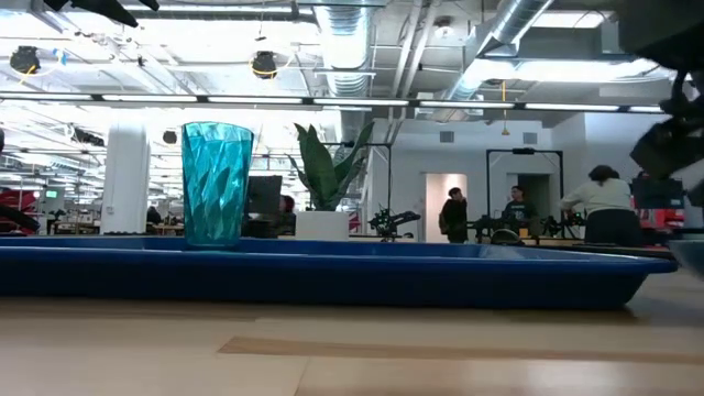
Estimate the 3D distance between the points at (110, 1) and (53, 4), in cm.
7.2
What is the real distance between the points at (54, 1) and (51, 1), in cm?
0.5
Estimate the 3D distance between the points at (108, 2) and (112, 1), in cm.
0.8
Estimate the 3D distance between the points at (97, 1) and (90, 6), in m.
0.012
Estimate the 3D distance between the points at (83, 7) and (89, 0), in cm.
1.4
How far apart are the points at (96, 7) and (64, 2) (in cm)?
4.0
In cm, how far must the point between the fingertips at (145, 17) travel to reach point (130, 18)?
2.8
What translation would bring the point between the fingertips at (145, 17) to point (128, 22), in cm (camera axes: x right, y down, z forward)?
-2.8, 0.7, 0.2
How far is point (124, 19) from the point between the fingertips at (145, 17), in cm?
3.1
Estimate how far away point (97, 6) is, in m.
0.513
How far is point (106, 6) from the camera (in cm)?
52.3
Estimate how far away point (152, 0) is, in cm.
51.6
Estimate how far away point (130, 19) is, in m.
0.547
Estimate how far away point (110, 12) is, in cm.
52.5
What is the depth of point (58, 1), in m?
0.503
